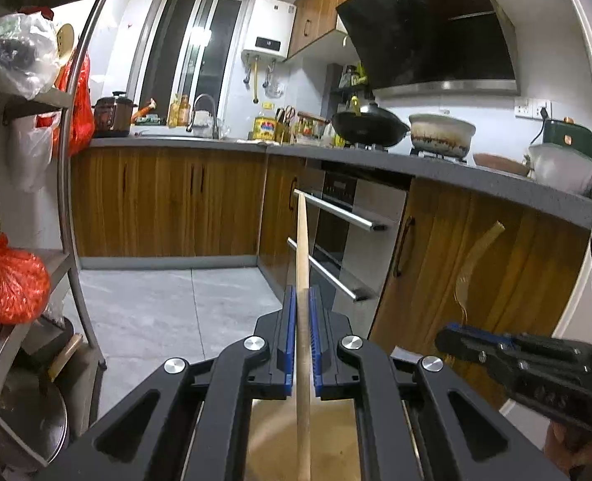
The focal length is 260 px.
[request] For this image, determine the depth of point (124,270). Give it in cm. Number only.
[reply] 130
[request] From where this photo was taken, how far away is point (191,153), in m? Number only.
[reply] 1.26
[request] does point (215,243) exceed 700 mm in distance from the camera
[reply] yes
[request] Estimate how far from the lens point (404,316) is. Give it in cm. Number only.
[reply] 57
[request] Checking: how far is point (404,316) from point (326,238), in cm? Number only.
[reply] 41
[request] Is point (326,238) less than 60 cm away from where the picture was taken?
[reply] no
